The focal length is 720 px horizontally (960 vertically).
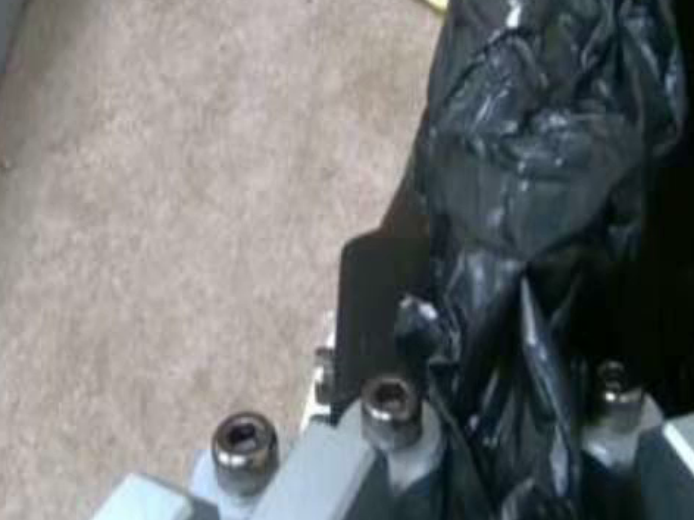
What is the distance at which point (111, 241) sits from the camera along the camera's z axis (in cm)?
61.8

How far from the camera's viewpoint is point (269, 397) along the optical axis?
53.0 centimetres

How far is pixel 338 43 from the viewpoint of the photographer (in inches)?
26.43

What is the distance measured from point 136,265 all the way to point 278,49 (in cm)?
20.5

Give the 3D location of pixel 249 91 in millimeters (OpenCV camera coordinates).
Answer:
(-89, -116, 665)

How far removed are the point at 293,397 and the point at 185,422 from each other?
0.080 meters

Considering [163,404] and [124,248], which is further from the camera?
[124,248]

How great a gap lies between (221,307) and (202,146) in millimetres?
133

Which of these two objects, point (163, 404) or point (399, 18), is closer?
point (163, 404)

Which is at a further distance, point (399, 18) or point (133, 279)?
point (399, 18)

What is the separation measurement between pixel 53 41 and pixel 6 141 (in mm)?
102

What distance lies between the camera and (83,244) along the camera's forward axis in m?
0.622

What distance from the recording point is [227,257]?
587mm

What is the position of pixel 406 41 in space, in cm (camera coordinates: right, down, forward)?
(5.5, -14.9, 65.7)

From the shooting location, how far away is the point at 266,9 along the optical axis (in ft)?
2.329

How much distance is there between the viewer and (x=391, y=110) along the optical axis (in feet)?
2.052

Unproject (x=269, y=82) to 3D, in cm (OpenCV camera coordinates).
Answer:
(-7.0, -12.2, 66.4)

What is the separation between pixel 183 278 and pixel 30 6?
1.179 feet

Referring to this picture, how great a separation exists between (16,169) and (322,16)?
30.6 centimetres

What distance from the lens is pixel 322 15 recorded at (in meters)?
0.691

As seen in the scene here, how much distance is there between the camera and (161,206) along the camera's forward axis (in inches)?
24.54
